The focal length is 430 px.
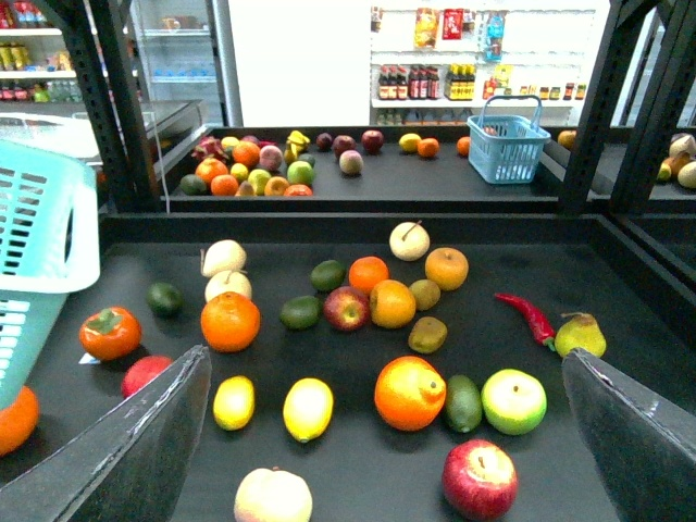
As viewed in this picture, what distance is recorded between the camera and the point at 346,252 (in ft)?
3.268

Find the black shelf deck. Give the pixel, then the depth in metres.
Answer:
(609, 273), 0.923 metres

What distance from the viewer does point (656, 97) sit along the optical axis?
90.6cm

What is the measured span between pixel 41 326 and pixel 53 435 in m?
0.291

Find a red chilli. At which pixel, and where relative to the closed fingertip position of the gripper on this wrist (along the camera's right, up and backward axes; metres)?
(530,315), offset (0.319, -0.066, -0.674)

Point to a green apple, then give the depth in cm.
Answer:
(513, 401), 56.6 cm

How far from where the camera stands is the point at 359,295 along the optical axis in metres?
0.762

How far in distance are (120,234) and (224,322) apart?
1.707 feet

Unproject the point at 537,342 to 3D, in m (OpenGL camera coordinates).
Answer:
(0.323, -0.129, -0.734)

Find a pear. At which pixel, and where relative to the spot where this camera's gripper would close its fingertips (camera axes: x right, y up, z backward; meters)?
[579,334], offset (0.359, -0.085, -0.582)

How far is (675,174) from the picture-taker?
143.5 centimetres

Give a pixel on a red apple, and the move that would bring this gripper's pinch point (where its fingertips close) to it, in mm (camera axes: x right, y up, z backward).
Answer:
(479, 479), offset (134, -208, -365)

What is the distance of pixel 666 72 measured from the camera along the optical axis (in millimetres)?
876

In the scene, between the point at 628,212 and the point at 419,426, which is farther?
the point at 628,212

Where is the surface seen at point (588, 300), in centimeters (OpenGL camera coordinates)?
(47.2, -6.7, -84.3)

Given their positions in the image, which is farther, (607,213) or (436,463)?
(607,213)

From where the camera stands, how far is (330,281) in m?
0.856

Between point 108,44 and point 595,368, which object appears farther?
point 108,44

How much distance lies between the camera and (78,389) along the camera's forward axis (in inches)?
25.83

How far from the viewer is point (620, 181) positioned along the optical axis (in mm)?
1035

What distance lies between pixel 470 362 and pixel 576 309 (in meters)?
0.276

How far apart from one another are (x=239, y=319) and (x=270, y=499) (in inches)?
12.10
